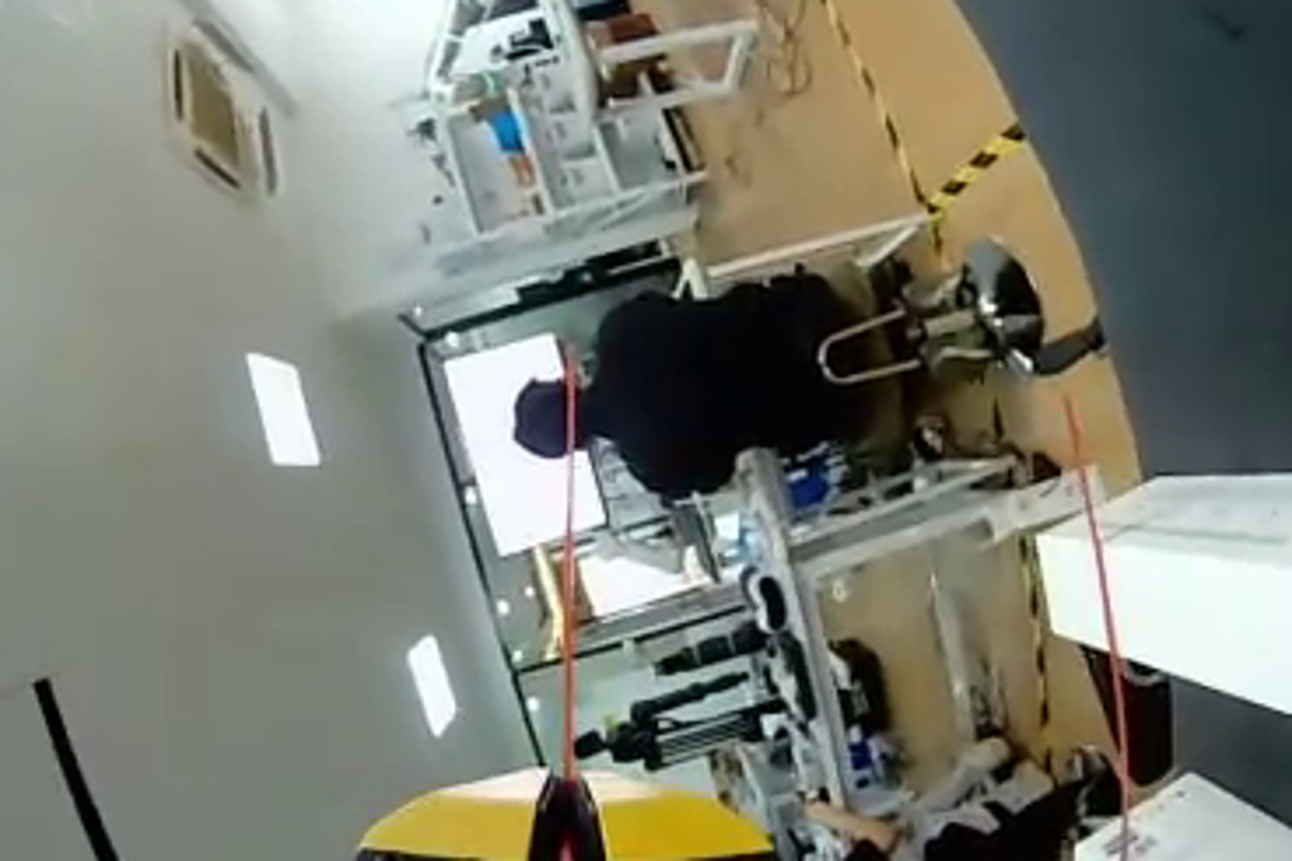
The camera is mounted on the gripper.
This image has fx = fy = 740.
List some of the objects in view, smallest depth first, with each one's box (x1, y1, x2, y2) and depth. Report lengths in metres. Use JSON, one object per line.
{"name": "white metal frame", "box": [595, 18, 760, 116], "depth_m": 2.599}
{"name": "ceiling light panel", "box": [245, 354, 322, 469], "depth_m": 3.650}
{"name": "ceiling light panel", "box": [406, 637, 459, 735], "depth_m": 4.748}

